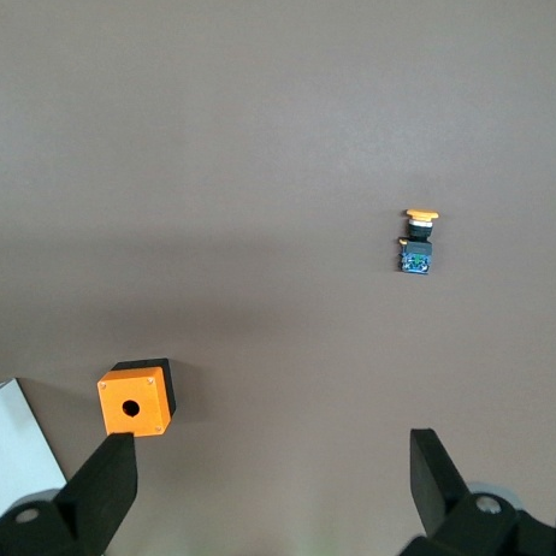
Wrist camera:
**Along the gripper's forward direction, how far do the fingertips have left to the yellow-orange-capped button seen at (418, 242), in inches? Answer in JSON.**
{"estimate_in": 16.4}

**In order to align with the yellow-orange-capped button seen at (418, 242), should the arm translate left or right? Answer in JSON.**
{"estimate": "right"}

